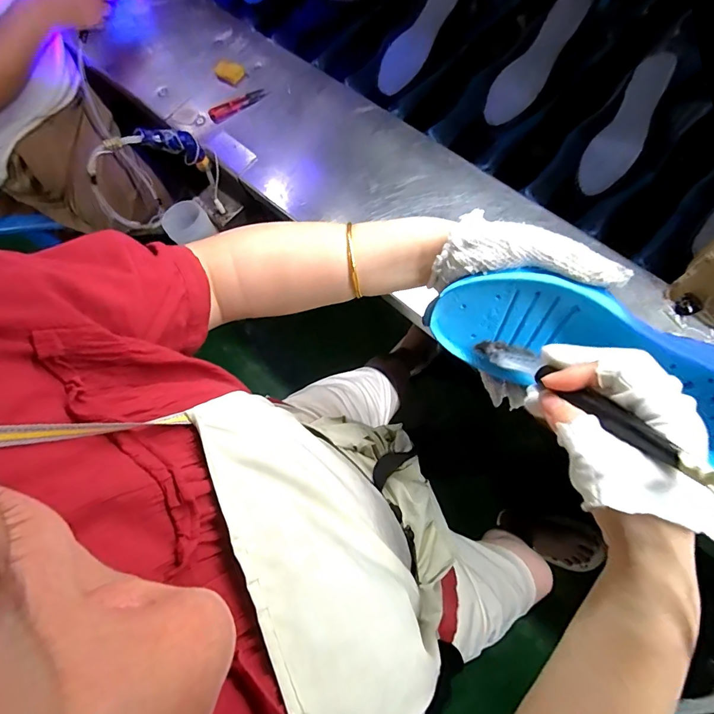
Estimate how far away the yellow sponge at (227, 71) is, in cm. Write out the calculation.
Opposite edges: (215, 65), (243, 79)
Actual size across the line of sight ≈ 5.6 cm
Size in pixels = √((243 - 215)² + (79 - 65)²) = 31 px
Focal length ≈ 420 px
Distance = focal length × actual size / size in pixels = 420 × 5.6 / 31 = 75.9 cm
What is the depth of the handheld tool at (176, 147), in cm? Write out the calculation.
Opposite edges: (134, 130), (210, 162)
Actual size across the line of sight ≈ 12.3 cm
Size in pixels = √((210 - 134)² + (162 - 130)²) = 82 px
Distance = focal length × actual size / size in pixels = 420 × 12.3 / 82 = 63.0 cm
